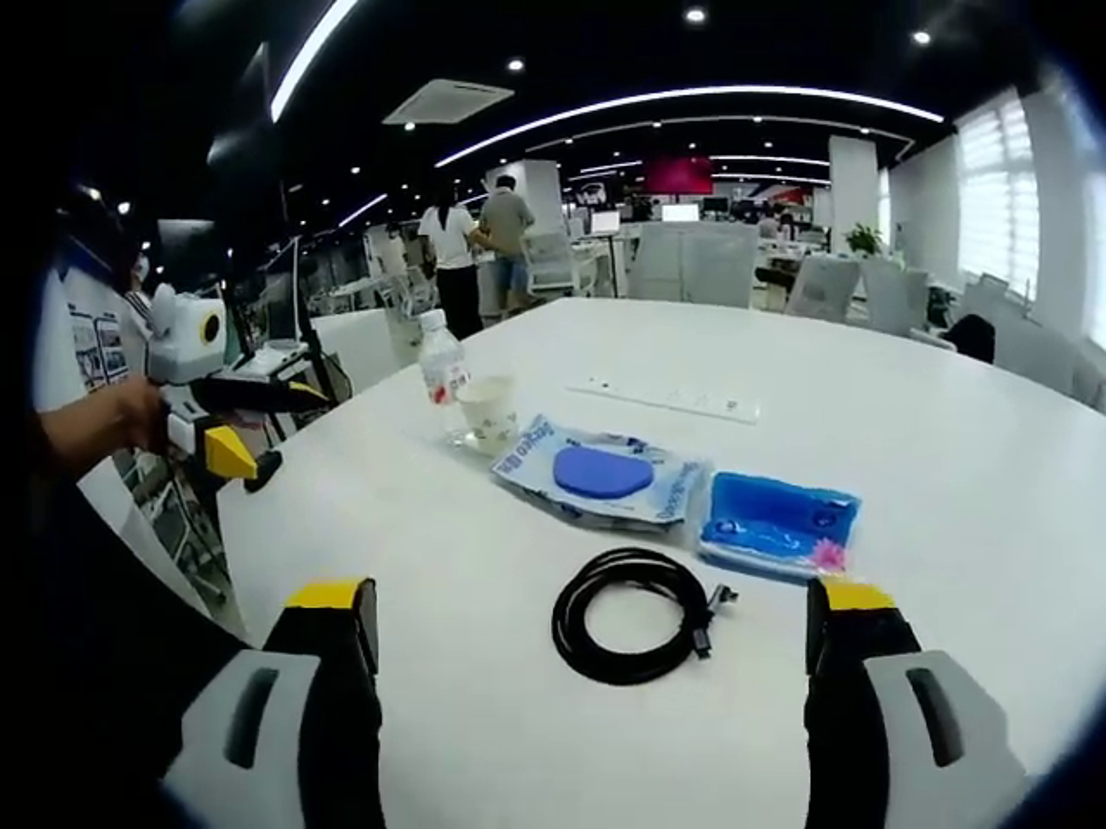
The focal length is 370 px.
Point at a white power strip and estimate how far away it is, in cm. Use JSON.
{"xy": [704, 405], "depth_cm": 52.4}
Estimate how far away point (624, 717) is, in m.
0.184
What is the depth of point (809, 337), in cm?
76.2
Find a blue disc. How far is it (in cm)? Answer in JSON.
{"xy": [593, 474], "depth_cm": 39.1}
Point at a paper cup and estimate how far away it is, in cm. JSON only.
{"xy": [486, 398], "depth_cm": 42.4}
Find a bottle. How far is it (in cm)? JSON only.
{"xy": [443, 367], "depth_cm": 44.0}
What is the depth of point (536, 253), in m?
3.545
